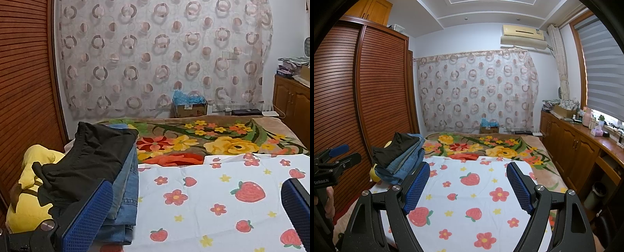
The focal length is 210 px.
Operator: How far does the strawberry sheet @ <202, 223> lie from the point of view of this shot?
A) 0.37m B) 0.79m
Robot: A
Operator: Along the camera's optical axis, how much farther is the surface at <268, 20> than the yellow plush @ <31, 189>?
A) 1.20m B) 0.58m
Robot: A
Operator: Find the distance between the surface at <139, 117> and the camera.
A) 1.49m B) 2.20m C) 1.00m D) 0.68m
Robot: B
